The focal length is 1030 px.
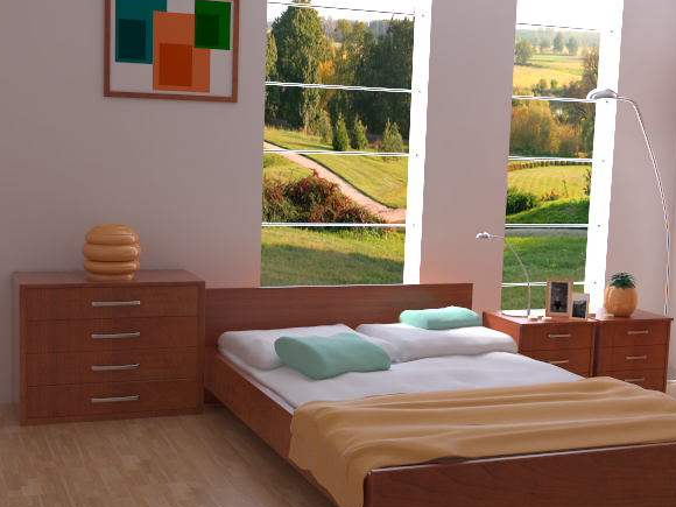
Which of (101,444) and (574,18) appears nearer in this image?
(101,444)

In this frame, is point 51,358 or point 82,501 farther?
point 51,358

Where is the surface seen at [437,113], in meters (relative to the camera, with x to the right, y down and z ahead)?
(0.53, -0.74, 5.47)

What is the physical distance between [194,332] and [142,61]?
1.30m

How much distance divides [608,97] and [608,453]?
98.5 inches

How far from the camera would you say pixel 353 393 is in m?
3.95

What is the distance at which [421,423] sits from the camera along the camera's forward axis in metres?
3.52

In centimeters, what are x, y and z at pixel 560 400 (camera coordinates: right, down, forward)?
(83, 55, 387)

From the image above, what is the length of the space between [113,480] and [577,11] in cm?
534

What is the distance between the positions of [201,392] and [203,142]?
121 centimetres

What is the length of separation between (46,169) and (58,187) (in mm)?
98

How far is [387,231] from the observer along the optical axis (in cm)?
766

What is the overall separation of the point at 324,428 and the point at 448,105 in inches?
99.2

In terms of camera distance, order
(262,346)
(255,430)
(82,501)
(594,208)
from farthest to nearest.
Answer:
(594,208), (262,346), (255,430), (82,501)

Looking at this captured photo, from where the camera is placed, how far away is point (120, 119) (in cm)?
486

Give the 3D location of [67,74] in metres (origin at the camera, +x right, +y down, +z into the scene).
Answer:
(-1.25, -0.82, 4.75)

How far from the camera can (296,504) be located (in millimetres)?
3609

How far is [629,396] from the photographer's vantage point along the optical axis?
395cm

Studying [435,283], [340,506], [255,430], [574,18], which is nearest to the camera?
[340,506]

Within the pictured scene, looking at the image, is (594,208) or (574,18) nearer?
(594,208)

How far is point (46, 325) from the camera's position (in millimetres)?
4439

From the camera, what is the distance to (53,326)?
4451mm

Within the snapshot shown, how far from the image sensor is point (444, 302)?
210 inches
